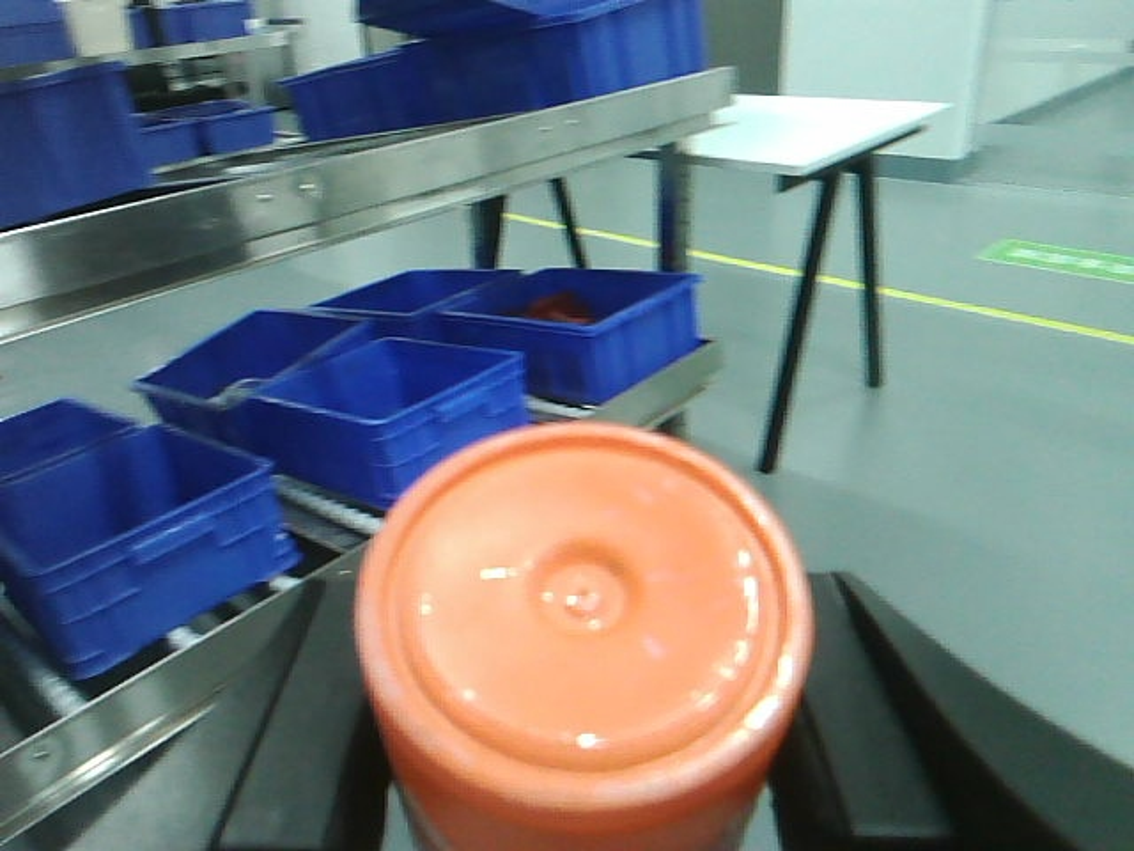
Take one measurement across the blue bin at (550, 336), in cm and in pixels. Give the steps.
Physical size ≈ 50.9 cm
Opposite edges: (443, 336), (697, 336)
Size in the image = 697 - 443 = 254 px
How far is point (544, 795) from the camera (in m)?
0.077
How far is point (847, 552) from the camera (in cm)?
214.3
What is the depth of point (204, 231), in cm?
91.3
